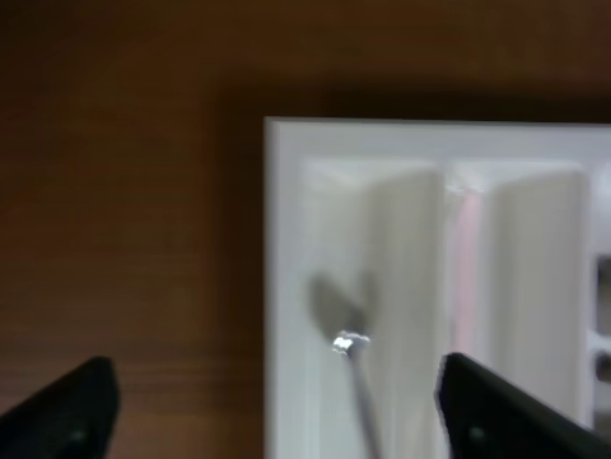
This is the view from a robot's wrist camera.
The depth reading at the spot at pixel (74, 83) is 10 inches.
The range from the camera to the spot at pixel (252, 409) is 10 inches.
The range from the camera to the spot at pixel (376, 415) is 11 inches.
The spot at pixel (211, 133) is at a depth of 10 inches.
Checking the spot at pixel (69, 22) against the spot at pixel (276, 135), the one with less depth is the spot at pixel (276, 135).
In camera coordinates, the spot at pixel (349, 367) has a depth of 11 inches.
